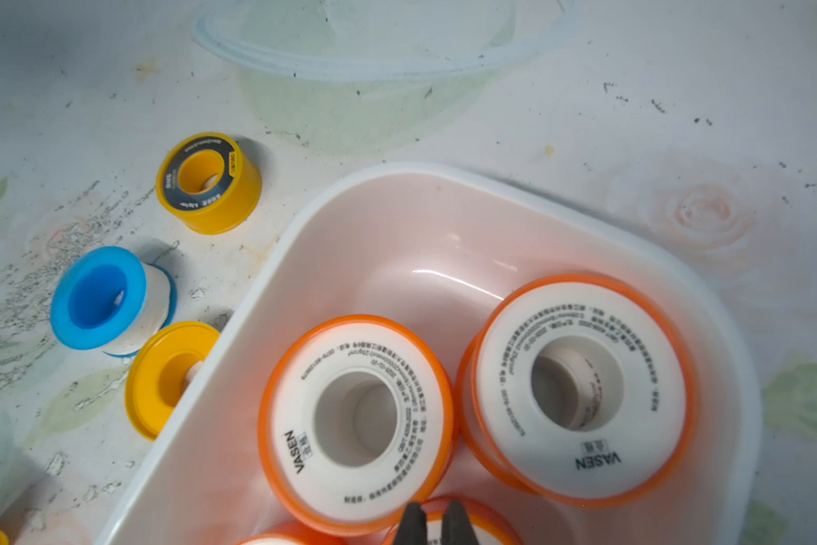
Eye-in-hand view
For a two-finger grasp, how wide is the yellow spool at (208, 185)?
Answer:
About 2.0 inches across.
